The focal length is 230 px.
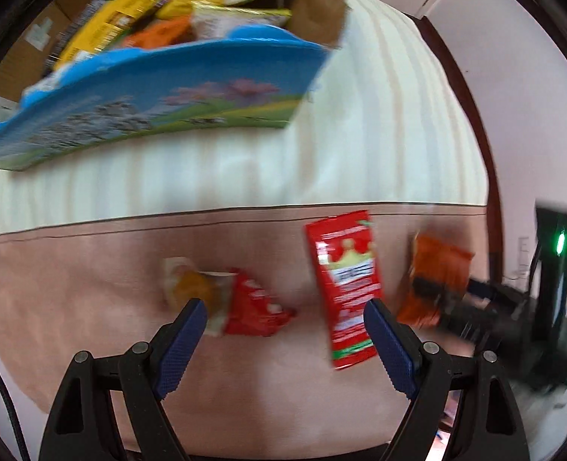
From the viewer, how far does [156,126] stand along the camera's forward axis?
0.472 ft

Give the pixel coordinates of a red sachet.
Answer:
(345, 286)

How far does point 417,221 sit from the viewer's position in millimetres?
212

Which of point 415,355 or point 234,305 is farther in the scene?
point 234,305

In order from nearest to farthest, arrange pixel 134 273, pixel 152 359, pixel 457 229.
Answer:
pixel 152 359
pixel 134 273
pixel 457 229

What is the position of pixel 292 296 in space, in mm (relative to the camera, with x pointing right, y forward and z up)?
(8, 189, -56)

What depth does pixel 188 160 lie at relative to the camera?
164 millimetres

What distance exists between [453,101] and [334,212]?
9.42 inches

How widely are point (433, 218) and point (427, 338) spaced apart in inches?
5.96

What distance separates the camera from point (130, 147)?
15.7cm

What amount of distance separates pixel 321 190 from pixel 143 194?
0.145m

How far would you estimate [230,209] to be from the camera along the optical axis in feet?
0.576

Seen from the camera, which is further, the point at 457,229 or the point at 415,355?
the point at 457,229

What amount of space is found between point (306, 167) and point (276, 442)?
1.000ft

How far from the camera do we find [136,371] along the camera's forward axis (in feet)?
0.178

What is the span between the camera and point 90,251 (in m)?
0.154

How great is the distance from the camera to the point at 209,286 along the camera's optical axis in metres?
0.172

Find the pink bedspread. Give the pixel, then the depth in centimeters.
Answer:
(95,290), 15.7 centimeters

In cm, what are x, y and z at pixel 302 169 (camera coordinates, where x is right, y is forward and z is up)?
(1.5, 17.8, 4.9)

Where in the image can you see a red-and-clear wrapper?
[227, 301]
